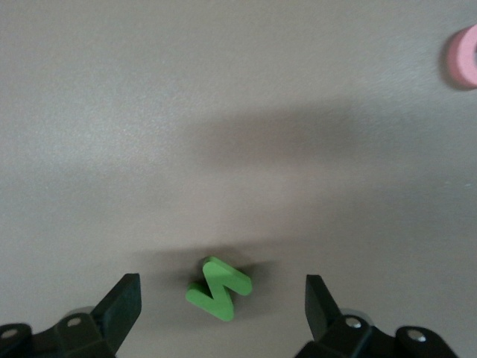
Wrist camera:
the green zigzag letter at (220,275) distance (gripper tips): 0.9 cm
